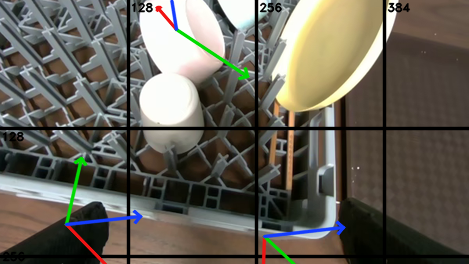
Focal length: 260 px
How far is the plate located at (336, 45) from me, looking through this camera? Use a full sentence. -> Measured from the camera, the plate located at (336, 45) is 29.3 cm away.
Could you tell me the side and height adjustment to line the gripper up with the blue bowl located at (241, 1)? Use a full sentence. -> The sideways and vertical offset from the gripper's axis to the blue bowl located at (241, 1) is 2.7 cm right and 7.0 cm up.
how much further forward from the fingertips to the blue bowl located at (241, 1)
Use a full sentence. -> Only counting the approach direction, the blue bowl located at (241, 1) is forward of the fingertip plane by 29.3 cm.
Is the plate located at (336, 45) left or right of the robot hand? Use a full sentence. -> To center on the plate located at (336, 45), the arm must translate right.
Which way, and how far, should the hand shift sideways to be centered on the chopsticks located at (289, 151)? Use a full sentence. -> To be in line with the chopsticks located at (289, 151), the fingertips should slide 9.0 cm right.
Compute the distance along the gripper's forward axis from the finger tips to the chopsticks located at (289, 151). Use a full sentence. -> The fingertips would draw level with the chopsticks located at (289, 151) after a forward move of 21.4 cm.
